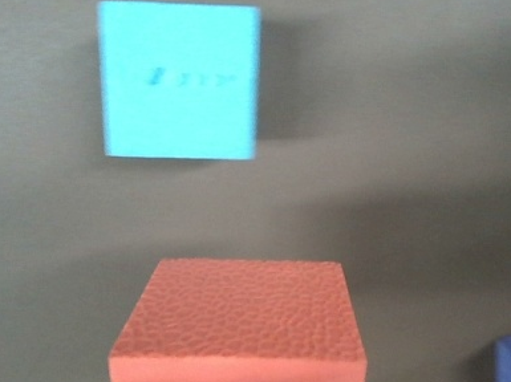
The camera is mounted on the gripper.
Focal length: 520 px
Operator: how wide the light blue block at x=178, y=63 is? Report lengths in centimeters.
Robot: 6.1 centimeters, roughly.
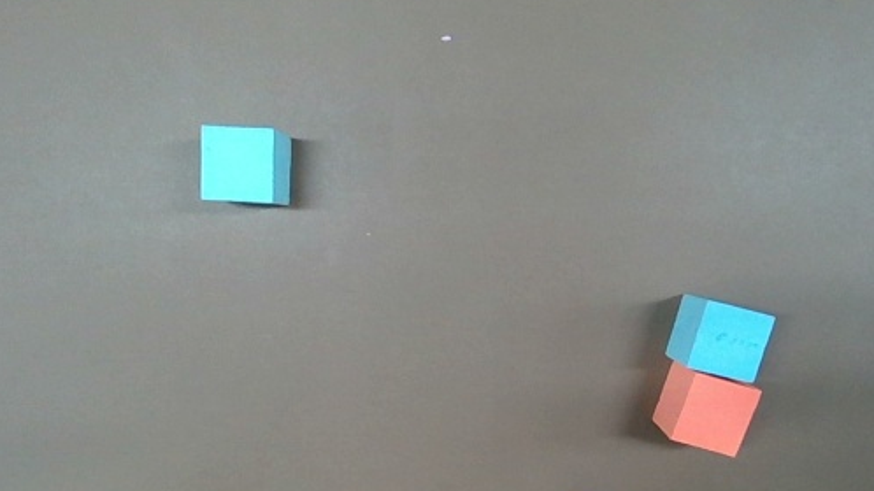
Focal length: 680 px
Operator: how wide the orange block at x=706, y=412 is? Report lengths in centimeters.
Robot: 7.6 centimeters, roughly.
